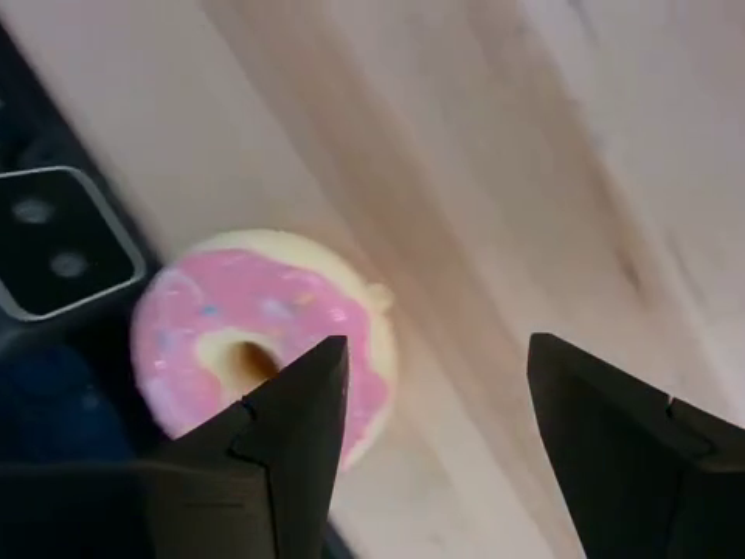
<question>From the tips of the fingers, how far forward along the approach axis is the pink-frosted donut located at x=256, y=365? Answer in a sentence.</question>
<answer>The forward distance from the fingertips along the tool axis to the pink-frosted donut located at x=256, y=365 is 1.7 cm.</answer>
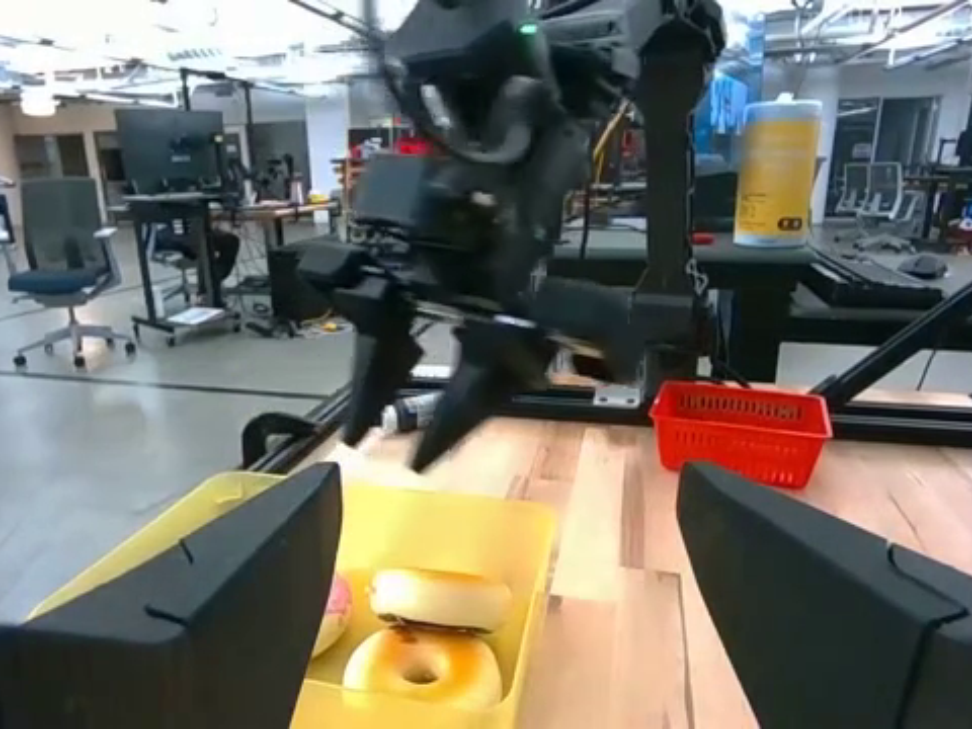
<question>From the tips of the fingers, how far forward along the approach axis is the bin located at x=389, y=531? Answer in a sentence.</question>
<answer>The forward distance from the fingertips along the tool axis to the bin located at x=389, y=531 is 30.7 cm.</answer>
